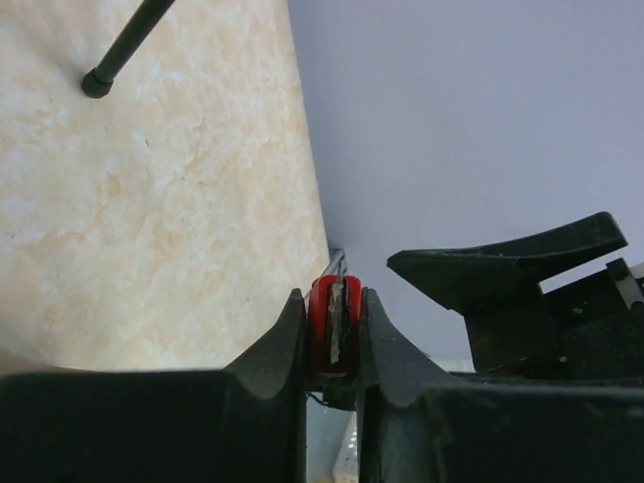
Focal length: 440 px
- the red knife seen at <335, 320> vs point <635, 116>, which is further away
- point <635, 116>
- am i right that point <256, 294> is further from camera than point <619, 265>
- yes
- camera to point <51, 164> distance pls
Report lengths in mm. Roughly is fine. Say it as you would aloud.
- three hundred fifteen millimetres
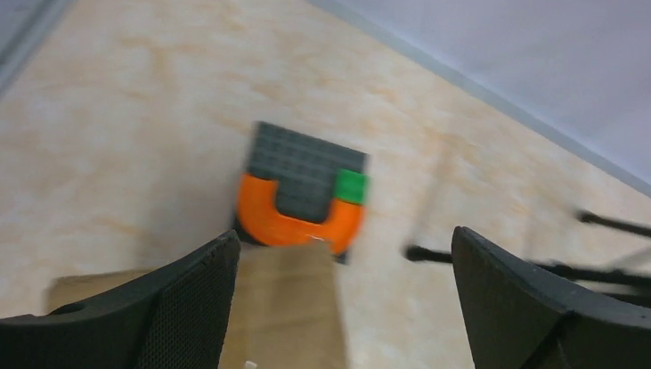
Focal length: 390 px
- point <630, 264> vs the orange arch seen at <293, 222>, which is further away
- point <630, 264>
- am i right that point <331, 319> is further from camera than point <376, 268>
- no
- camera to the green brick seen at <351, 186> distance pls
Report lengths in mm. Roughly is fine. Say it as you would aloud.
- four hundred seven millimetres
